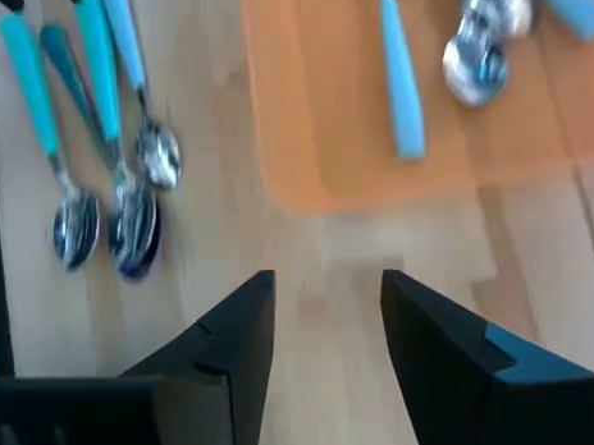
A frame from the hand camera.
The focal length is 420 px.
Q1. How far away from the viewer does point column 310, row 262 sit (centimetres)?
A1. Its depth is about 23.4 cm.

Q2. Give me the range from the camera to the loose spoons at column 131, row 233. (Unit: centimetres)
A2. Its depth is about 24.5 cm.

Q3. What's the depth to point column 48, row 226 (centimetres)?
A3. The camera is 29.0 cm from point column 48, row 226.

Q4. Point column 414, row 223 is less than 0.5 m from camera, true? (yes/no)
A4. yes

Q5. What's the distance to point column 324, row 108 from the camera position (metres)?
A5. Maybe 0.236 m.

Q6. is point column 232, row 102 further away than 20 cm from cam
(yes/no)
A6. yes

